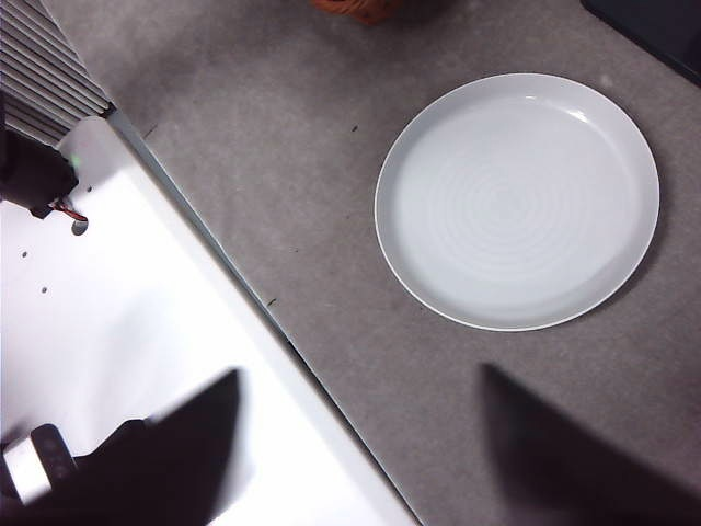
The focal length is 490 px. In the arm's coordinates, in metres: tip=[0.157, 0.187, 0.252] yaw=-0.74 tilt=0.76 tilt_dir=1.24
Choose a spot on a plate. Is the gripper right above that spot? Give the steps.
Plate: pixel (517, 196)
Where the gripper would land: (477, 407)
Offset right in the image ~ 0.038 m
Offset up in the image ~ 0.143 m
Image right, in the arm's axes = (cos(yaw), sin(yaw)) = (cos(-0.74), sin(-0.74)) = (0.738, -0.674)
Image up, in the arm's axes = (-sin(yaw), cos(yaw)) = (0.674, 0.738)
Move = offset right * image right + offset up * image up = 0.038 * (0.738, -0.674) + 0.143 * (0.674, 0.738) = (0.124, 0.080) m
New position = tip + move = (0.157, 0.187) + (0.124, 0.080) = (0.281, 0.267) m
Distance to move = sqrt(0.124**2 + 0.080**2) = 0.148 m
Lined up (within 0.02 m)? 0.148 >= 0.02, so no
